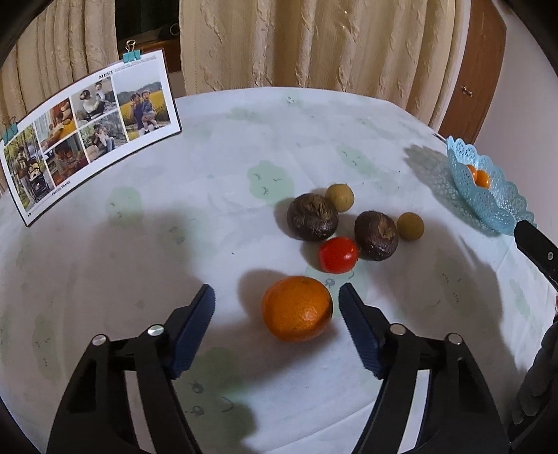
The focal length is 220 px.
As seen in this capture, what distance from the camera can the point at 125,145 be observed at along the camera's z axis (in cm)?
22.6

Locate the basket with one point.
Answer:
(488, 203)

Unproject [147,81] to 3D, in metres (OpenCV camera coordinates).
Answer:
(-0.179, -0.206, 0.204)

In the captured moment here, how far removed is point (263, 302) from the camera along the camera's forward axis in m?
0.108

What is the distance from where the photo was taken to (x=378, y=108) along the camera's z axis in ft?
1.404

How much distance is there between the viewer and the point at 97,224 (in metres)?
0.159

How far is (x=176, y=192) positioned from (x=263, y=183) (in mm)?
86

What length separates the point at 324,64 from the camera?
1.789ft

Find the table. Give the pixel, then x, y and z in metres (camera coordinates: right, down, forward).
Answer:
(244, 157), at (-0.036, -0.082, 0.232)

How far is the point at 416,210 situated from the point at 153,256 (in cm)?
25.6

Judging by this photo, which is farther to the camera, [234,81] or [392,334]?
[234,81]

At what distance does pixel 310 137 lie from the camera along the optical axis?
275 mm

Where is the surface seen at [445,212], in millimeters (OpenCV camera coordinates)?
(207, -22, 202)

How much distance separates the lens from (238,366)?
0.340 feet

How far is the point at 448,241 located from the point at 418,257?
59mm

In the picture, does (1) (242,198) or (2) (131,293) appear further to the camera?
(1) (242,198)

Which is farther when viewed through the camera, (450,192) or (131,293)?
(450,192)

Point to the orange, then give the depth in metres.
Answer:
(296, 308), 0.098 metres

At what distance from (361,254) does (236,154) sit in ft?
0.567

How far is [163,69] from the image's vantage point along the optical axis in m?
0.209
